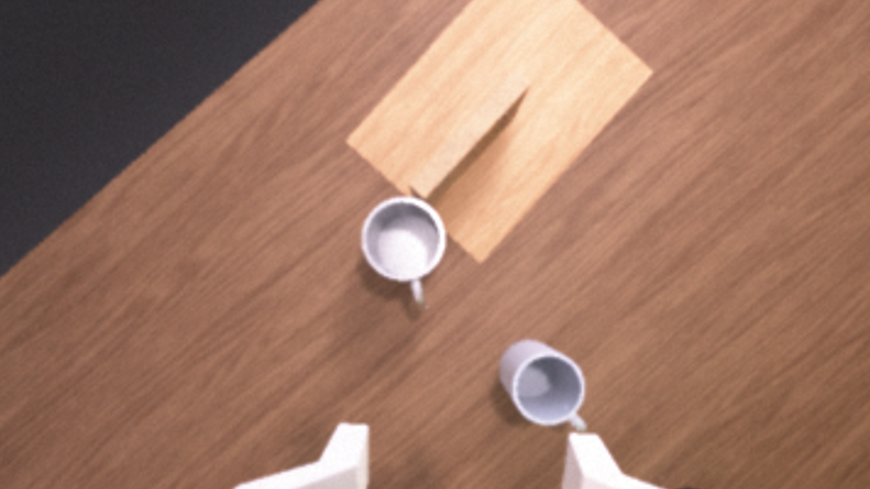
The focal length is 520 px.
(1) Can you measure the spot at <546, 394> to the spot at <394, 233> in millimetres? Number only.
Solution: 262
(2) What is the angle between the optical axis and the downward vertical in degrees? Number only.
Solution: 4
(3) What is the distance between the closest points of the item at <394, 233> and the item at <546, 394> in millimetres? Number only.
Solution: 108
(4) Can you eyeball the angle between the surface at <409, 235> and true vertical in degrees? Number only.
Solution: 90
